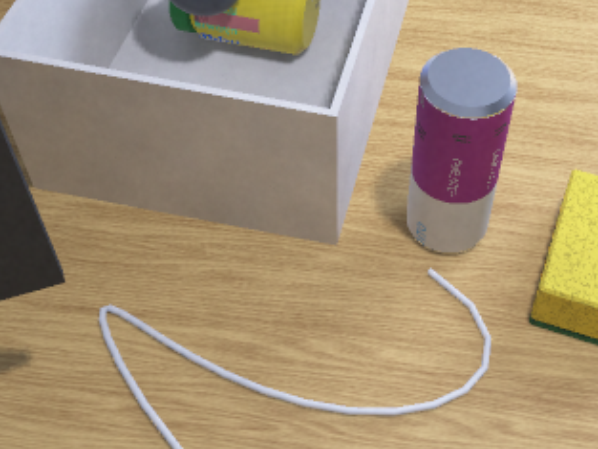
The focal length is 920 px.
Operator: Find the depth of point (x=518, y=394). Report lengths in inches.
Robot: roughly 20.5 inches
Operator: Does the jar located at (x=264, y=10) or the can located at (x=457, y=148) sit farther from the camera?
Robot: the jar
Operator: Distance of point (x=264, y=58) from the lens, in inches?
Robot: roughly 26.9 inches
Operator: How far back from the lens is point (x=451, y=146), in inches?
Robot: roughly 19.4 inches
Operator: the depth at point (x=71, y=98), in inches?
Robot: roughly 21.1 inches
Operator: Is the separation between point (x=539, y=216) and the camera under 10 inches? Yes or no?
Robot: no
